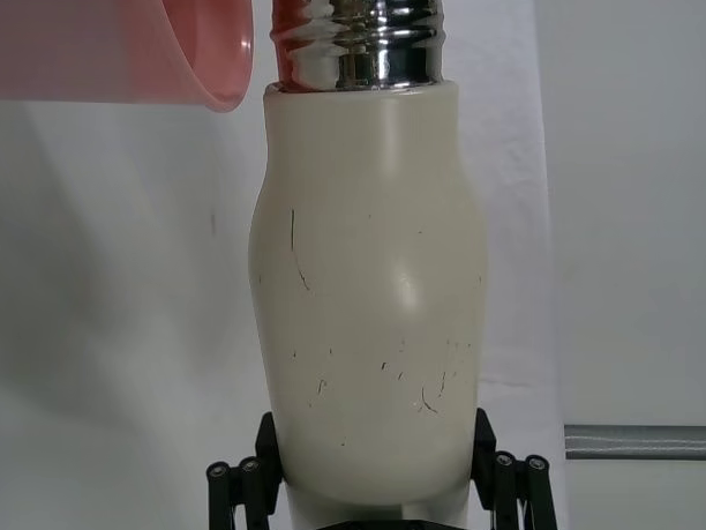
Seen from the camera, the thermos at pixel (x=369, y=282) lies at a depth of 97 millimeters.
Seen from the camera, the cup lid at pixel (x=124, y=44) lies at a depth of 92 millimeters.
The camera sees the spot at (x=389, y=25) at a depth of 85 millimeters.
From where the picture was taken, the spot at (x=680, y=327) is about 631 millimeters away.
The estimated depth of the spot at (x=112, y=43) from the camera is 92 millimeters.
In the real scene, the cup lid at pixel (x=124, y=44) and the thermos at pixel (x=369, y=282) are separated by 69 millimeters, point to point.
